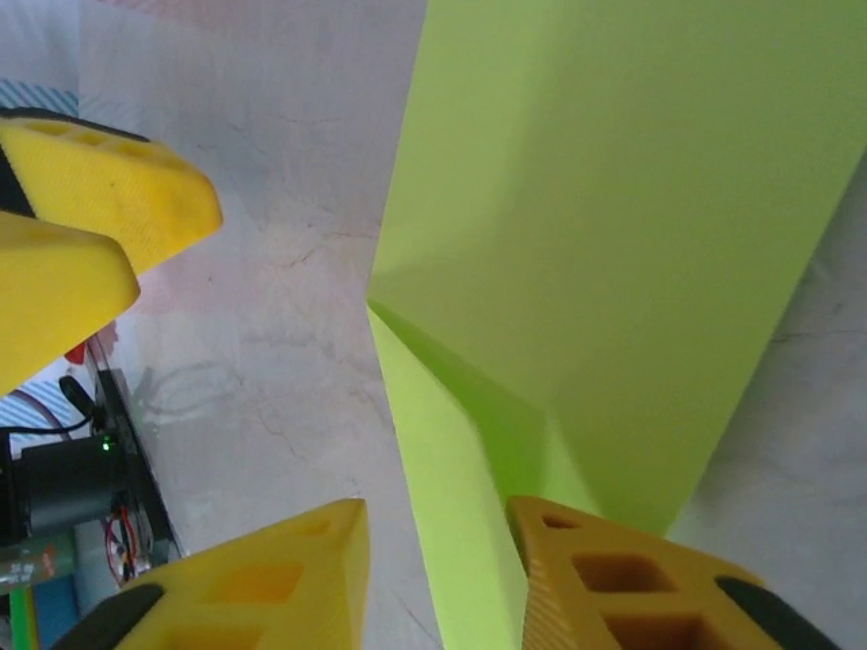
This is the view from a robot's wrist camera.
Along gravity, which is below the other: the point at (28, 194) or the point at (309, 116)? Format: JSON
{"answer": "point at (309, 116)"}
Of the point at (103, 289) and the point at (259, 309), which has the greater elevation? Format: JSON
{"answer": "point at (103, 289)"}
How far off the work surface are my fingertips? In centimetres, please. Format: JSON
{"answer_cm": 2.6}
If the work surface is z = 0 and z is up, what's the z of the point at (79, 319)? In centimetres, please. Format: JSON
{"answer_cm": 6.9}
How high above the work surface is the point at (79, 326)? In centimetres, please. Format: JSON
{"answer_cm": 7.0}
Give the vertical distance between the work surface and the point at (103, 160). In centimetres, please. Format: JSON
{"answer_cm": 5.5}
